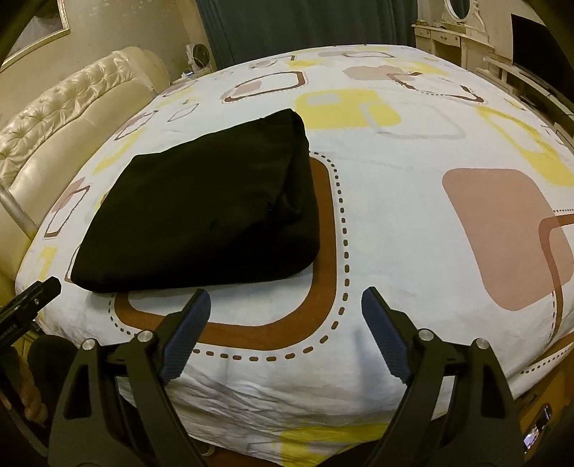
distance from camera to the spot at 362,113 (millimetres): 319
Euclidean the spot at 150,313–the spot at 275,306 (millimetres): 124
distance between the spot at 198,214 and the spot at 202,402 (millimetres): 153
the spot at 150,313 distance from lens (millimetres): 171
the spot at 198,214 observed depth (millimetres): 174
